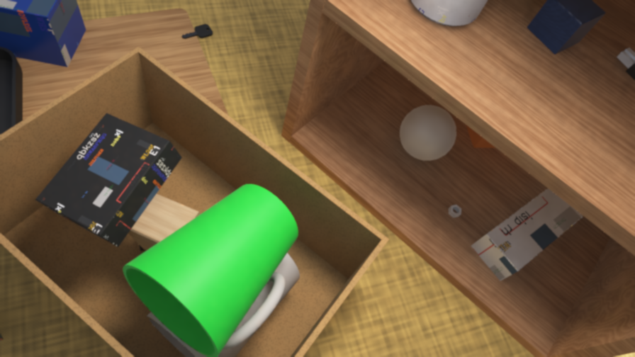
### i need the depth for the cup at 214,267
31.0 centimetres.

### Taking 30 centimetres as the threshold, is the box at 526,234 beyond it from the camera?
Yep.

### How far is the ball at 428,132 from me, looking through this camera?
52.4 centimetres.

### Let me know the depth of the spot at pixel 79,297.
43.6 centimetres.

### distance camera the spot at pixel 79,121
43.6 centimetres.

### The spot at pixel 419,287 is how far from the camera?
51.0 centimetres.

